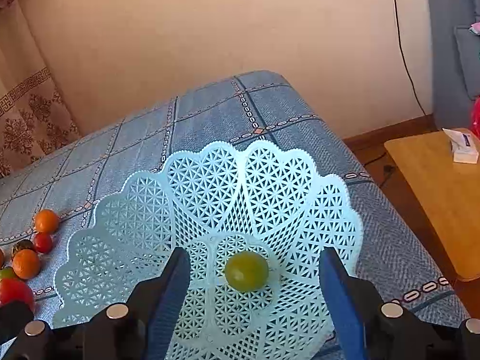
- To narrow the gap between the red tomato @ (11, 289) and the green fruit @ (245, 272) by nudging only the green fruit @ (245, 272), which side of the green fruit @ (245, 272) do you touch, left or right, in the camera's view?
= right
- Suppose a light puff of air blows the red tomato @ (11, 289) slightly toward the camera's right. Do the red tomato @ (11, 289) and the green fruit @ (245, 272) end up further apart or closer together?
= closer together
